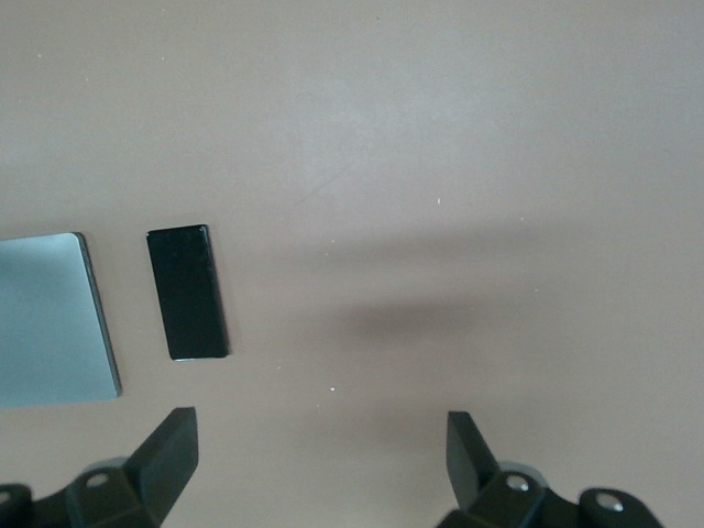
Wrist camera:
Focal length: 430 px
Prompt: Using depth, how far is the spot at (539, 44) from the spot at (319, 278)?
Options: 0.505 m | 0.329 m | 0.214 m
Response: 0.329 m

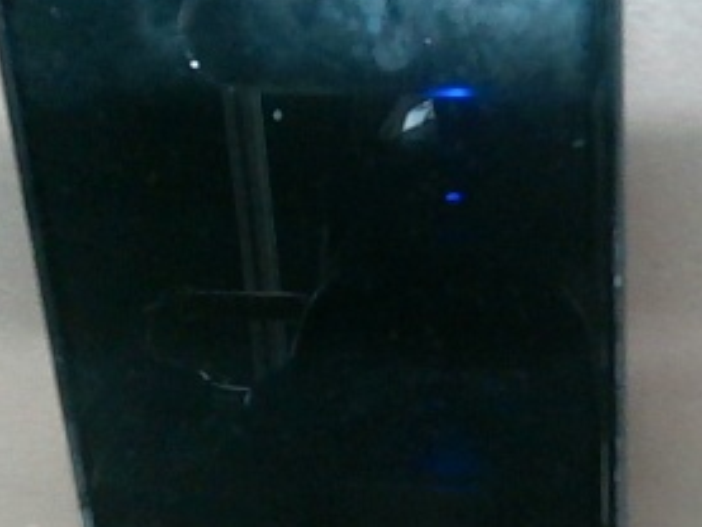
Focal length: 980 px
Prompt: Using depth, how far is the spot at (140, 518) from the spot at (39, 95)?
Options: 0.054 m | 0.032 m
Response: 0.054 m

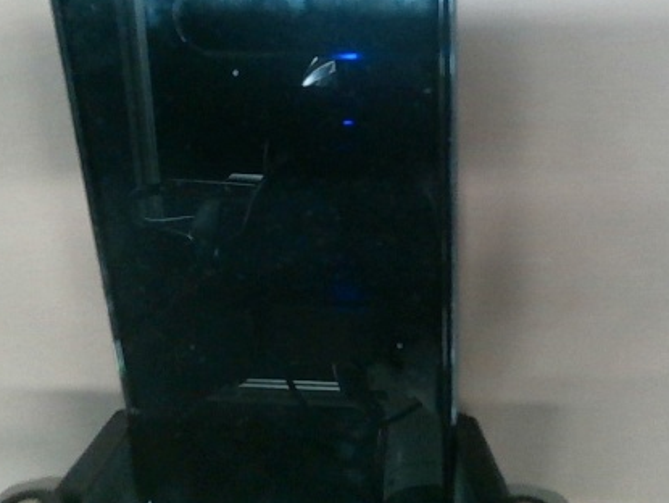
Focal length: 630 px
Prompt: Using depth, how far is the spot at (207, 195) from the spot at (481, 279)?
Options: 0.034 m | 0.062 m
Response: 0.062 m

